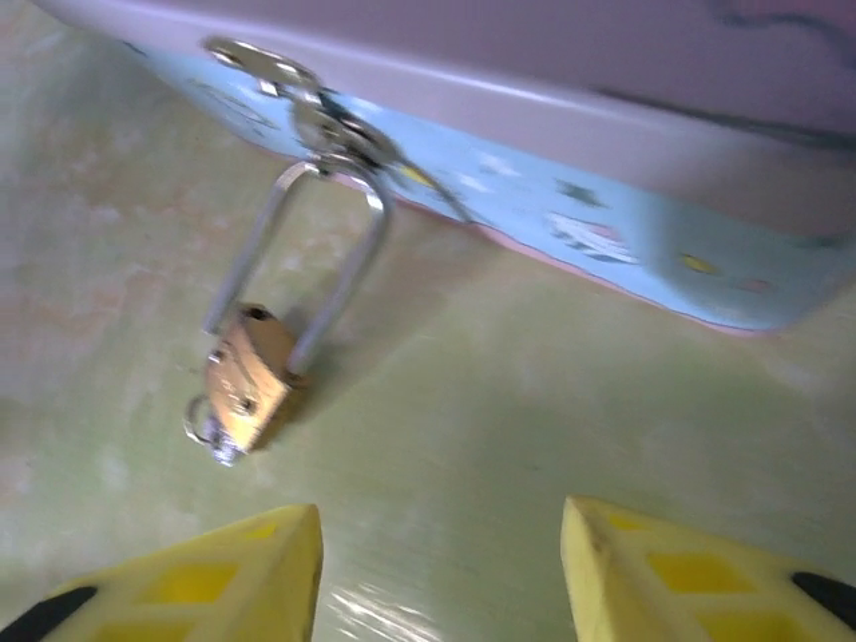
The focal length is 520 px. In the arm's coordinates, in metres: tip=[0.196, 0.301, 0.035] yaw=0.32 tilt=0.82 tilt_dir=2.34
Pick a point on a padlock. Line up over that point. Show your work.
Padlock: pixel (249, 383)
Where the gripper would land: (487, 515)
Offset right in the image ≈ -0.056 m
Offset up in the image ≈ 0.031 m
Image right, in the arm's axes = (cos(yaw), sin(yaw)) = (cos(0.32), sin(0.32)) = (0.949, 0.315)
Image up, in the arm's axes = (-sin(yaw), cos(yaw)) = (-0.315, 0.949)
Move = offset right · image right + offset up · image up = -0.056 · (0.949, 0.315) + 0.031 · (-0.315, 0.949) = (-0.063, 0.012) m
Goal = tip + move = (0.196, 0.301) + (-0.063, 0.012) = (0.133, 0.313) m
Distance to move = √((-0.063)² + 0.012²) = 0.064 m
Lined up before the move (within 0.02 m)? 0.064 ≥ 0.02, so no
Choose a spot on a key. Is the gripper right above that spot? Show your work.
Key: pixel (211, 436)
Where the gripper would land: (487, 515)
Offset right in the image ≈ -0.081 m
Offset up in the image ≈ 0.020 m
Image right, in the arm's axes = (cos(yaw), sin(yaw)) = (cos(0.32), sin(0.32)) = (0.949, 0.315)
Image up, in the arm's axes = (-sin(yaw), cos(yaw)) = (-0.315, 0.949)
Move = offset right · image right + offset up · image up = -0.081 · (0.949, 0.315) + 0.020 · (-0.315, 0.949) = (-0.083, -0.007) m
Goal = tip + move = (0.196, 0.301) + (-0.083, -0.007) = (0.113, 0.294) m
Distance to move = √((-0.083)² + (-0.007)²) = 0.083 m
Lined up (within 0.02 m)? 0.083 ≥ 0.02, so no
